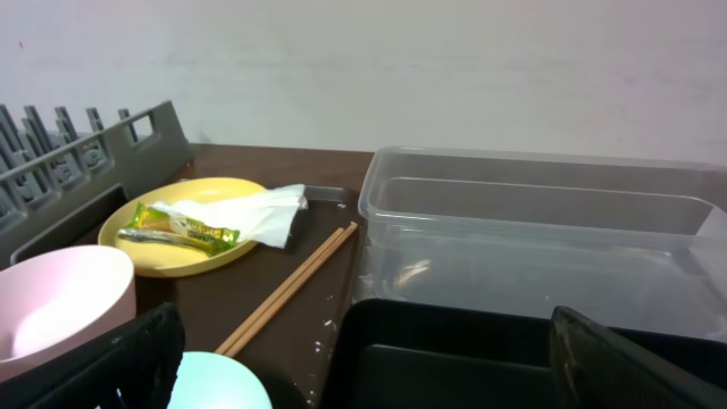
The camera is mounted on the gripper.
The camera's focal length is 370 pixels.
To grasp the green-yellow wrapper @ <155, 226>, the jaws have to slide left.
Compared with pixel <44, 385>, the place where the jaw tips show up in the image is higher.
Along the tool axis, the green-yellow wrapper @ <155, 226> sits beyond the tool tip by 27.3 centimeters.
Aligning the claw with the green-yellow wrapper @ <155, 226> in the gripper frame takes 22.2 centimeters left and 11.5 centimeters down.
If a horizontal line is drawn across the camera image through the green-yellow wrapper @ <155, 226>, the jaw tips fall below it.
